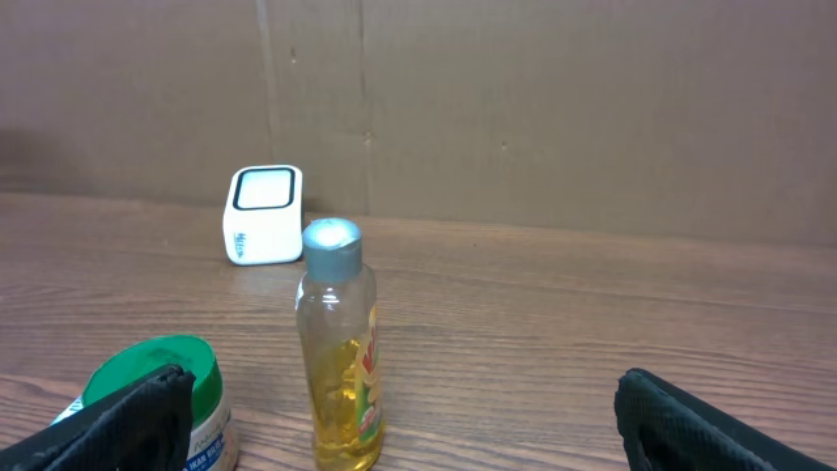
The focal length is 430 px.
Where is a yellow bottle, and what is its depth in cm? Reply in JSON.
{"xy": [335, 293], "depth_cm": 22.5}
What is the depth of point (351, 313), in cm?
22.8
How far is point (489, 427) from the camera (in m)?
0.305
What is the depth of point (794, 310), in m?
0.437
